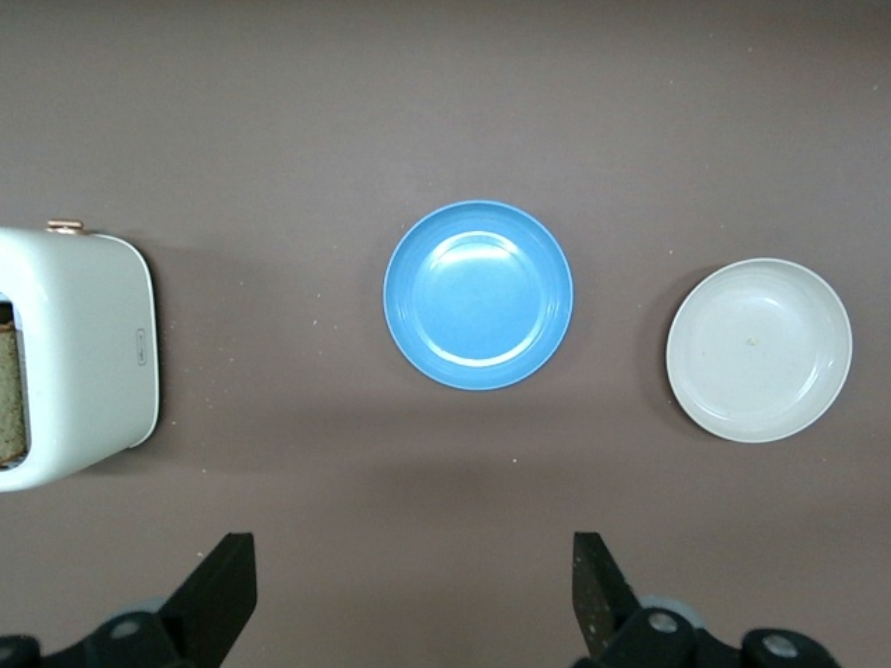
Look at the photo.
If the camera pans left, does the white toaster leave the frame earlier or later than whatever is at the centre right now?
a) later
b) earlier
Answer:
a
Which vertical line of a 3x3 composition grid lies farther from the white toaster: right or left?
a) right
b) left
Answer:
a
